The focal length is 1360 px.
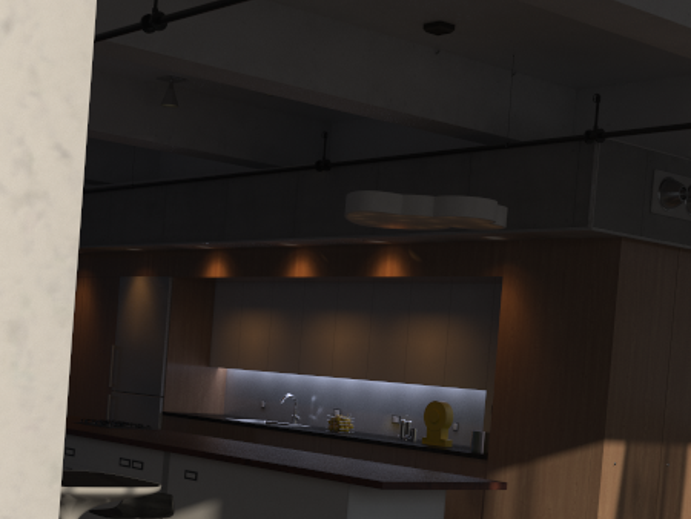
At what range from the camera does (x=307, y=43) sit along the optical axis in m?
9.25

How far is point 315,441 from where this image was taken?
12107 mm

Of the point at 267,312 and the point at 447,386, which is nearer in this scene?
the point at 447,386

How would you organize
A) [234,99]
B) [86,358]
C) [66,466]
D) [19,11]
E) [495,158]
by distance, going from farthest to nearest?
[86,358]
[234,99]
[66,466]
[495,158]
[19,11]

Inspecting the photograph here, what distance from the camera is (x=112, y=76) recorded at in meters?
11.6

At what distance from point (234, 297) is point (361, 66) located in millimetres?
5006

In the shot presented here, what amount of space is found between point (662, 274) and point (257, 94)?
155 inches

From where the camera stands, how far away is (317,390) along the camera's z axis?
13349 mm

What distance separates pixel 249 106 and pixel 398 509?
16.1ft

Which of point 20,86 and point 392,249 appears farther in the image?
point 392,249

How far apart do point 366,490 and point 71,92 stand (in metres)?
7.53

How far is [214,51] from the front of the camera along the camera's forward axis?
28.6 feet

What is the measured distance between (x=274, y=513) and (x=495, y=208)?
2.52 metres

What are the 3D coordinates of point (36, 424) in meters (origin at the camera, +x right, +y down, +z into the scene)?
(-0.32, 0.17, 1.38)

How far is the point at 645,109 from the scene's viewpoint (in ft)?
34.8

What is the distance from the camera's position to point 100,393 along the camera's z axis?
1482 centimetres

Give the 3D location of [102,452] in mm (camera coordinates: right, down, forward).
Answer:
(-1972, 1556, 10838)

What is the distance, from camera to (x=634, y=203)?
9.87 metres

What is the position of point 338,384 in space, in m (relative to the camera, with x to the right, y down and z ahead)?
(-0.07, 1.21, 13.13)

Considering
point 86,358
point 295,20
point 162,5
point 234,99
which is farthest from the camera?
point 86,358

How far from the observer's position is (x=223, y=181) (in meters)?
12.7

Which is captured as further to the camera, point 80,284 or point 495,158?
point 80,284

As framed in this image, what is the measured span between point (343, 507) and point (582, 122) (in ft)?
13.2
